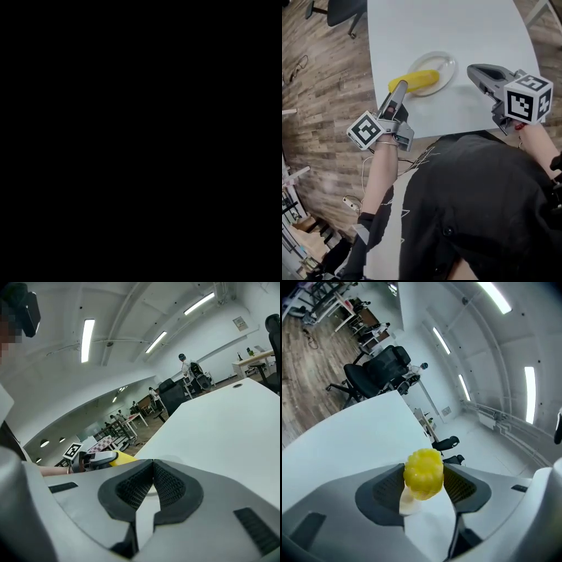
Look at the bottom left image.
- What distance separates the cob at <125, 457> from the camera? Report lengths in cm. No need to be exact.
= 25
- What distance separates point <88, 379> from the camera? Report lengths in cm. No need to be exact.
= 307
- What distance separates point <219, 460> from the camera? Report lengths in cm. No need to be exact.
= 13
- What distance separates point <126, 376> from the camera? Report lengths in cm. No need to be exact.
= 391
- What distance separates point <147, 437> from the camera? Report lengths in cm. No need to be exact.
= 277
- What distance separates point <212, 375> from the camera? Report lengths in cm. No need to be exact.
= 269
